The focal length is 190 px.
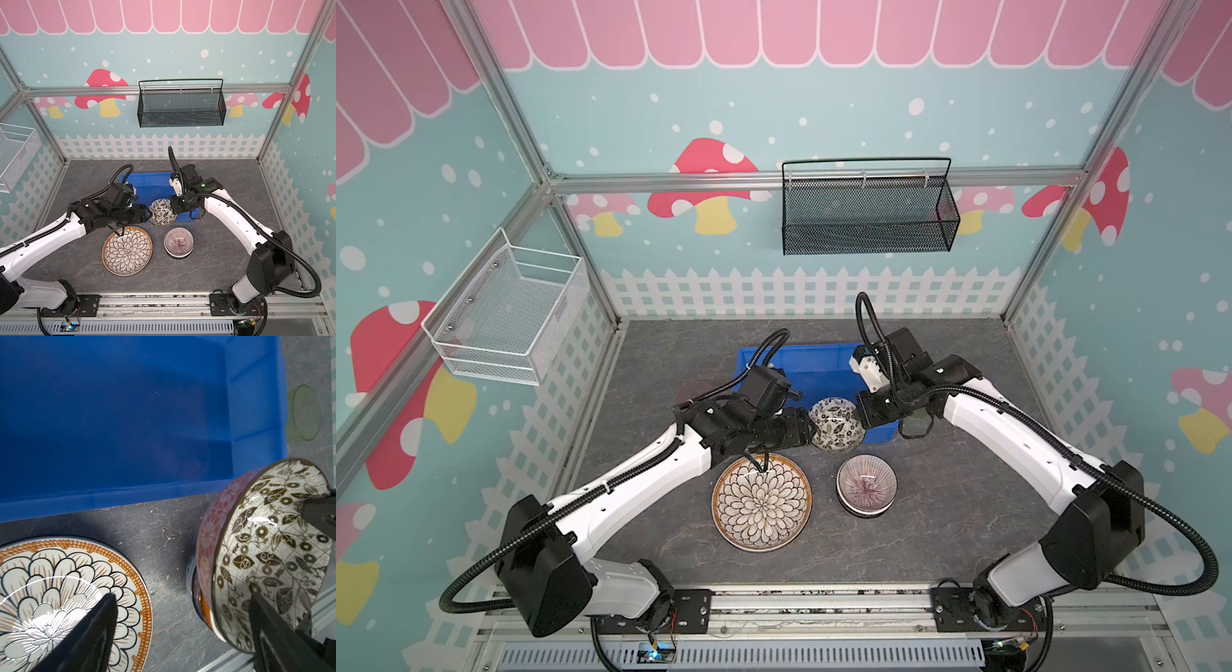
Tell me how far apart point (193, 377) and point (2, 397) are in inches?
9.50

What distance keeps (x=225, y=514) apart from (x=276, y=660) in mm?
57

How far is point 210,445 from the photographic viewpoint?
30.6cm

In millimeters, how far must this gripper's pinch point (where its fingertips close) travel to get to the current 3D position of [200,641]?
279

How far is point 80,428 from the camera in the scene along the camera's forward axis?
0.742ft

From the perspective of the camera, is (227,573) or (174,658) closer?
(227,573)

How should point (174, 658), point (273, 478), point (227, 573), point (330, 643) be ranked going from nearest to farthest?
point (273, 478) → point (227, 573) → point (174, 658) → point (330, 643)

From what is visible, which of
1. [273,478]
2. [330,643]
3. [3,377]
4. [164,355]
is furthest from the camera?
[330,643]

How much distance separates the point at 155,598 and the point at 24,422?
0.844 feet

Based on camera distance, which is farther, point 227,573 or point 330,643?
point 330,643

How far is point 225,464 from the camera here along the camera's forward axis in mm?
320

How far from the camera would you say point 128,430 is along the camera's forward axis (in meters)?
0.249

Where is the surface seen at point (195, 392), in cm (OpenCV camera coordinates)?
(4.5, -16.6, 29.0)

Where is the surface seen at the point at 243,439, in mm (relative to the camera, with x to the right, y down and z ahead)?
(127, -101, 302)

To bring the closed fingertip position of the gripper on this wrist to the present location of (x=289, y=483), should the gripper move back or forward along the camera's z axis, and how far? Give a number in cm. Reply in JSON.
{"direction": "forward", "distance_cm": 3.5}

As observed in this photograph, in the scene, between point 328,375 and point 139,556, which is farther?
point 328,375

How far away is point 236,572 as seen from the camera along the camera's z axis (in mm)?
158

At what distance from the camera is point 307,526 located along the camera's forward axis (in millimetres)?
146

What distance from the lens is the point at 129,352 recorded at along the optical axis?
0.246 meters

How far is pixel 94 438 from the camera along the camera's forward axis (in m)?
0.233

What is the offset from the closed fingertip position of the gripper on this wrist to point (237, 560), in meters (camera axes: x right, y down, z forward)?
(0.055, -0.002, 0.066)

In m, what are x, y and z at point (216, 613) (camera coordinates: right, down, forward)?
(0.026, 0.053, 0.097)

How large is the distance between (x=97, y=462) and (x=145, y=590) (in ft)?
0.503

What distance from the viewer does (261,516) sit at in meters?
0.160

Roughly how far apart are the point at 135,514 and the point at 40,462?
0.120 m

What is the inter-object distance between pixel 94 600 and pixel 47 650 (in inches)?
2.33

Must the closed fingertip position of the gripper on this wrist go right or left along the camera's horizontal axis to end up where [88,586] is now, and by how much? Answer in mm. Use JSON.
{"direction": "left", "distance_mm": 96}
